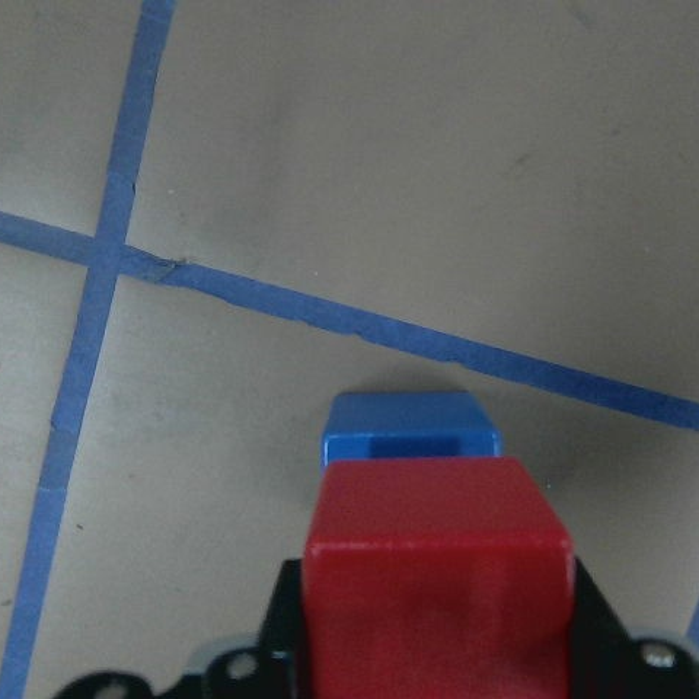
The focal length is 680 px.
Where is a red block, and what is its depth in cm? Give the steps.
Pixel: (439, 564)
Edges: (303, 578), (573, 578)
Apparent span = 573 − 303 = 270 px
Actual span ≈ 4.9 cm
Depth = focal length × actual span ÷ apparent span = 680 × 4.9 ÷ 270 = 12.3 cm
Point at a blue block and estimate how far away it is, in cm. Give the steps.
Pixel: (370, 425)
Edges: (324, 431), (488, 419)
Apparent span = √((488 − 324)² + (431 − 419)²) = 164 px
Actual span ≈ 4.8 cm
Depth = focal length × actual span ÷ apparent span = 680 × 4.8 ÷ 164 = 19.9 cm
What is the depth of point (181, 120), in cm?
21.8
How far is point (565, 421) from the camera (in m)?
0.235
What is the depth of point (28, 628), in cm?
24.3
